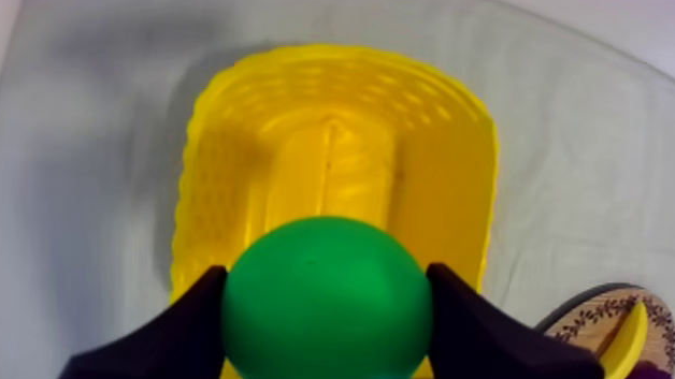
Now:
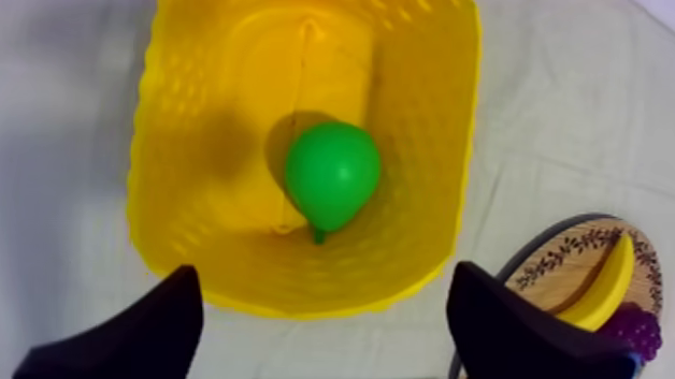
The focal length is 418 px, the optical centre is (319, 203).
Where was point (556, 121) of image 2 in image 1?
[573, 199]
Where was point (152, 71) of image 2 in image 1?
[186, 200]
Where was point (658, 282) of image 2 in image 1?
[673, 340]
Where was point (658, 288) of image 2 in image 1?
[673, 345]
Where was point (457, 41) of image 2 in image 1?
[475, 152]
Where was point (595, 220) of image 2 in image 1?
[611, 291]
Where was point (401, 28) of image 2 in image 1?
[422, 130]
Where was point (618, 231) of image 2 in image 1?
[633, 298]
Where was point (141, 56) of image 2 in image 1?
[172, 155]
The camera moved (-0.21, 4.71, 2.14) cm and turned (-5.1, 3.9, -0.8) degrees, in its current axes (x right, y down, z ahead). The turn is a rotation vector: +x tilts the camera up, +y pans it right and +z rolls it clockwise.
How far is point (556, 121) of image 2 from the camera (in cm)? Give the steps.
Same point in image 1: (573, 199)
Lens distortion: too large to triangulate
Depth by eye ≈ 35.8 cm
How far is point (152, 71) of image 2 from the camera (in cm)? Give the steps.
Same point in image 1: (186, 200)
Lens distortion: too large to triangulate
Depth by eye ≈ 20.0 cm
